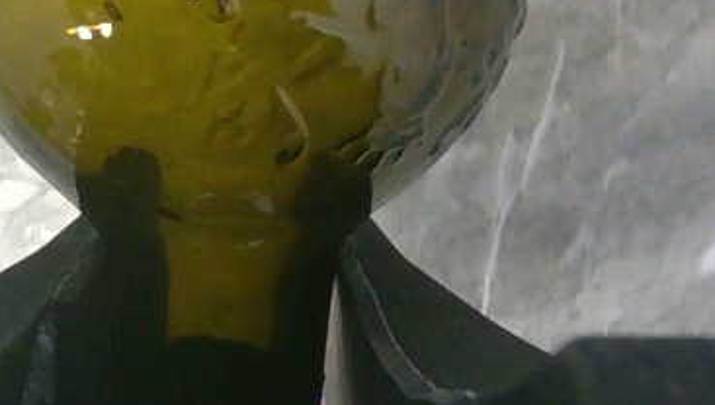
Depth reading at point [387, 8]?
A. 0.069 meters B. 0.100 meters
B. 0.100 meters
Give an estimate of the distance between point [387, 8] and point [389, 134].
0.016 meters
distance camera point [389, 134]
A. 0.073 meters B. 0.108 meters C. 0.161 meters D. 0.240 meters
B. 0.108 meters
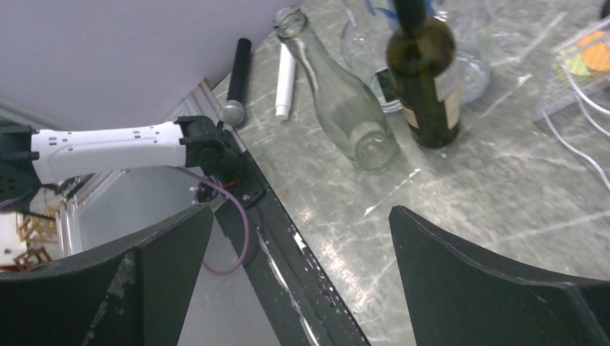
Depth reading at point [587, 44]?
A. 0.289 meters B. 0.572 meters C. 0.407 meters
C. 0.407 meters
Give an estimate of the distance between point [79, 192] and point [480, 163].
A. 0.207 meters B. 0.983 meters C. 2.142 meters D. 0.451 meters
B. 0.983 meters
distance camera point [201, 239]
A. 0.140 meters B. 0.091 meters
A. 0.140 meters
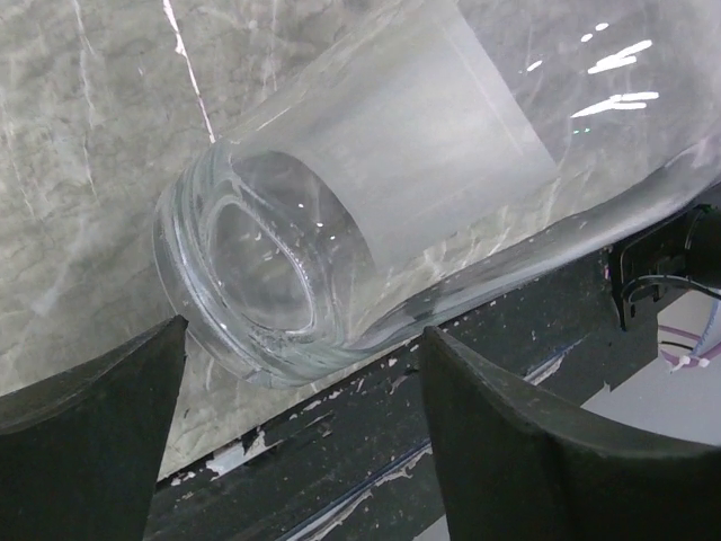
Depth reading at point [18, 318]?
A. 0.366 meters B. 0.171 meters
B. 0.171 meters
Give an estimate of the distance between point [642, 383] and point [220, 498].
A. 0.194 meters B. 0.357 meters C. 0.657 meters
B. 0.357 meters
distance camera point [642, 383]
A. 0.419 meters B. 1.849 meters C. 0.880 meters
A. 0.419 meters
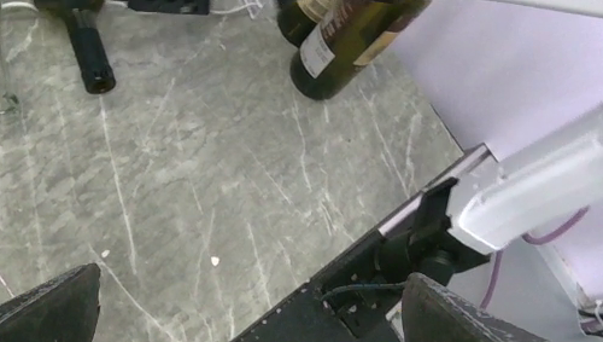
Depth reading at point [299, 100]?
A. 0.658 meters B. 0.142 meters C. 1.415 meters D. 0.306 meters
A. 0.658 meters
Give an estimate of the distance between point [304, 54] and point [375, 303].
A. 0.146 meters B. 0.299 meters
B. 0.299 meters
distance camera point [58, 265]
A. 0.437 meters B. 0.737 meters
A. 0.437 meters
